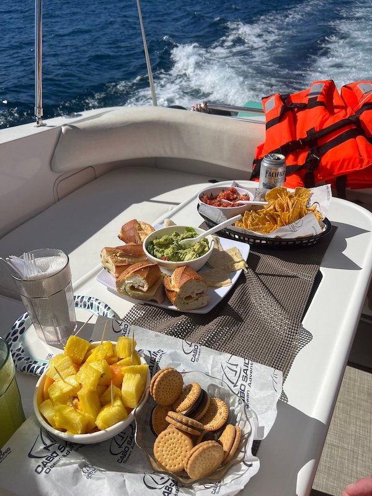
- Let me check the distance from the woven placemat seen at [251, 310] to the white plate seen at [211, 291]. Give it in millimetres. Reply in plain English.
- Roughly 84mm in a straight line.
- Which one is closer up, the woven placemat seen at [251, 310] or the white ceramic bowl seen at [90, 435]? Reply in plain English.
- The white ceramic bowl is nearer.
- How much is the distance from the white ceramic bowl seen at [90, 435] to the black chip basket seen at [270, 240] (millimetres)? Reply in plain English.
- Best guess: 605mm.
